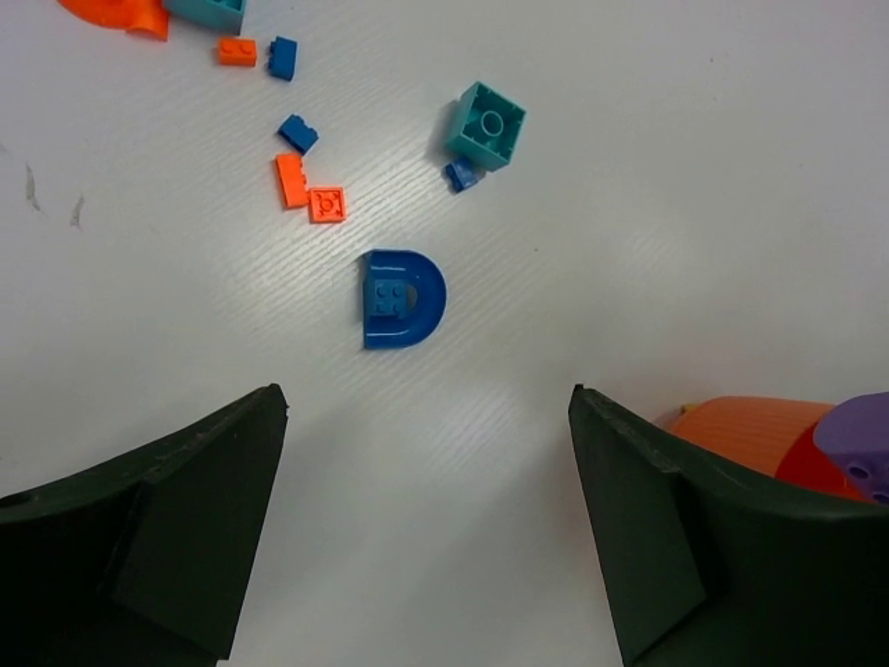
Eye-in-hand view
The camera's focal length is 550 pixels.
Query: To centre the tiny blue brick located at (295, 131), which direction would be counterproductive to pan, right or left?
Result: right
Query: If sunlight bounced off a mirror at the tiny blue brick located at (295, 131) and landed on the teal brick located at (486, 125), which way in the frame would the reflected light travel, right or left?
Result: right
